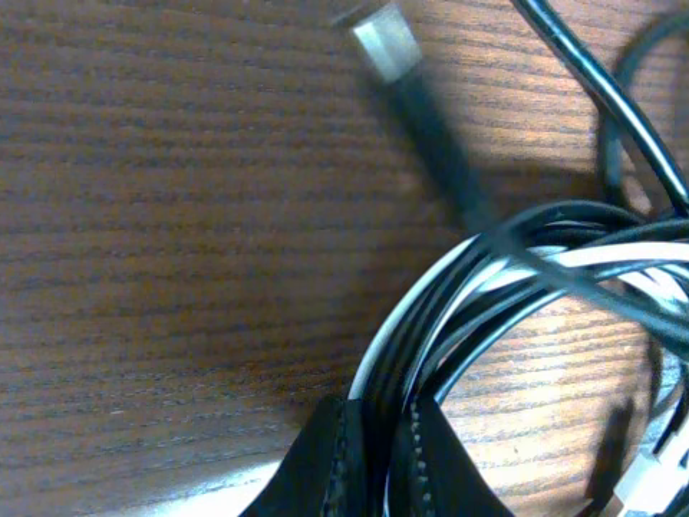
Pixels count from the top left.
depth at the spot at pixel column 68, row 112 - 8 centimeters
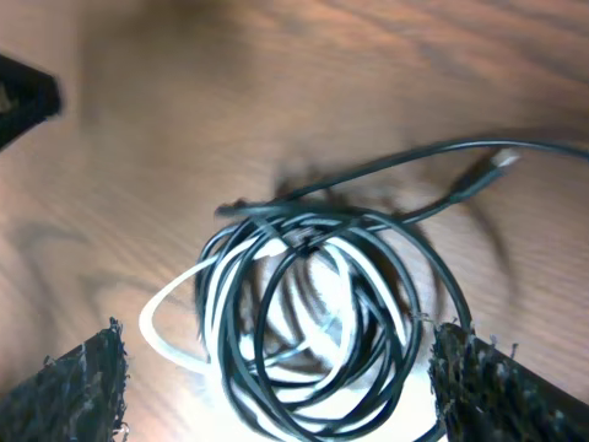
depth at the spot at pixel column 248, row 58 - 24 centimeters
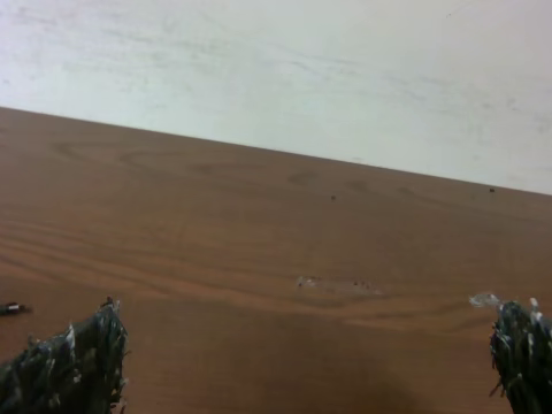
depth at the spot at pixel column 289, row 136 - 59 centimeters
